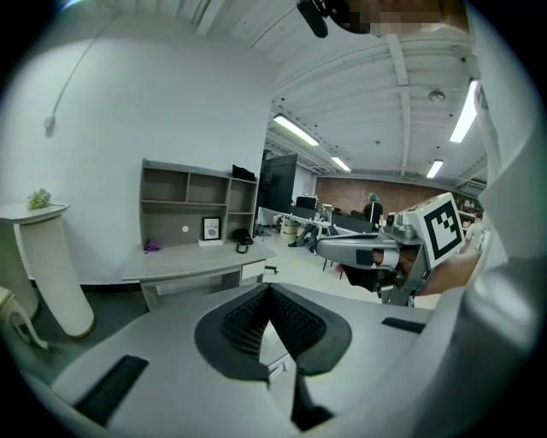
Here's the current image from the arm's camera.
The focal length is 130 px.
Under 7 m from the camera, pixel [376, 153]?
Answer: yep
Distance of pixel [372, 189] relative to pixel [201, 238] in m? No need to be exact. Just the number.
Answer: 6.0
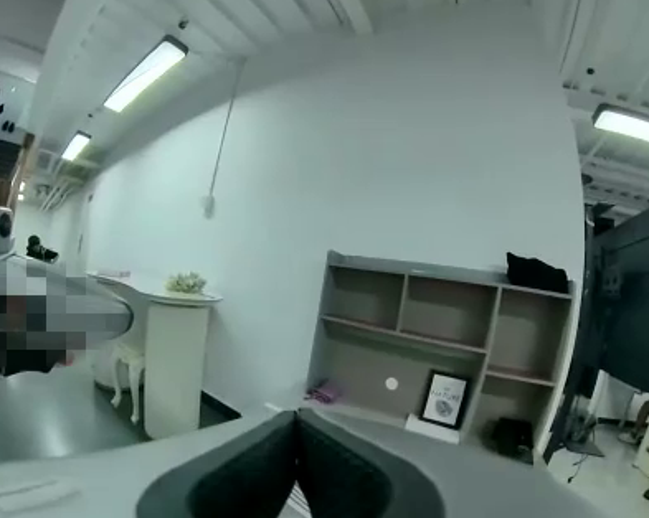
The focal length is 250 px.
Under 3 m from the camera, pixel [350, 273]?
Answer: yep
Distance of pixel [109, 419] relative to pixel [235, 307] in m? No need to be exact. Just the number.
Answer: 1.0
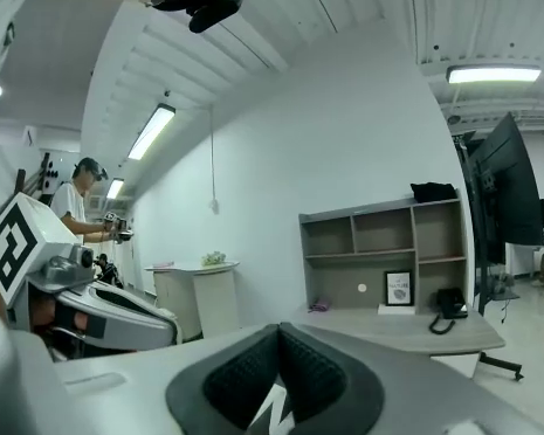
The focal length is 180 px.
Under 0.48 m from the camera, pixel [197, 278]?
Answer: nope
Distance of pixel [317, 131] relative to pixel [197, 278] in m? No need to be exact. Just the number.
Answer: 1.3
